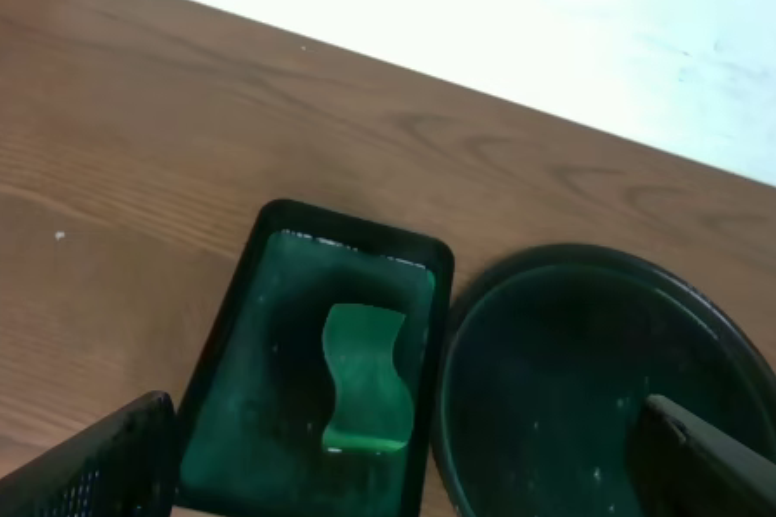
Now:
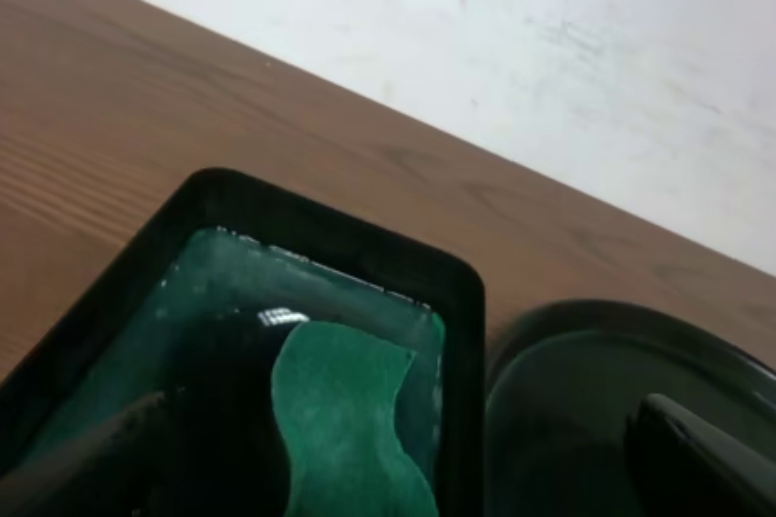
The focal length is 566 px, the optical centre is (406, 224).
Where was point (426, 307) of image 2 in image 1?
[422, 267]
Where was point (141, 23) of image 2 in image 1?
[201, 32]
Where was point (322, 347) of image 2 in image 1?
[348, 321]
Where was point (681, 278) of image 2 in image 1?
[647, 198]
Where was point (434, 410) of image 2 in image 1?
[423, 341]
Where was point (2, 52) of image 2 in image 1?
[118, 101]
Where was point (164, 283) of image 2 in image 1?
[256, 278]
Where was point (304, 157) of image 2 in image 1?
[337, 145]
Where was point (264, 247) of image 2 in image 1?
[314, 239]
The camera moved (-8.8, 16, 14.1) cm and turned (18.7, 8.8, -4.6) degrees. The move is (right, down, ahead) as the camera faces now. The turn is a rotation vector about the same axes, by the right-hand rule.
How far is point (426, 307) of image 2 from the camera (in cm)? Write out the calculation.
Same point in image 1: (422, 267)
Lens distortion: small
Without the rotation = (422, 267) rotated by (-18.7, -8.8, 4.6) degrees = (320, 464)
Disparity in y = 464 - 307 = 157 px
Pixels from centre = 464 - 224 = 240 px
Depth = (focal length × move down - pixels from centre × move ahead) / disparity = (566 × 16 - 240 × 14.1) / 157 = (9056 - 3384) / 157 = 5672 / 157 = 36.1 cm
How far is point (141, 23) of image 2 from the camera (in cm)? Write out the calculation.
Same point in image 1: (201, 32)
Lens distortion: small
Without the rotation = (201, 32) rotated by (-18.7, -8.8, 4.6) degrees = (121, 199)
Disparity in y = 199 - 23 = 176 px
Pixels from centre = 199 - 224 = -25 px
Depth = (focal length × move down - pixels from centre × move ahead) / disparity = (566 × 16 - (-25) × 14.1) / 176 = (9056 - (-352.5)) / 176 = 9408.5 / 176 = 53.5 cm
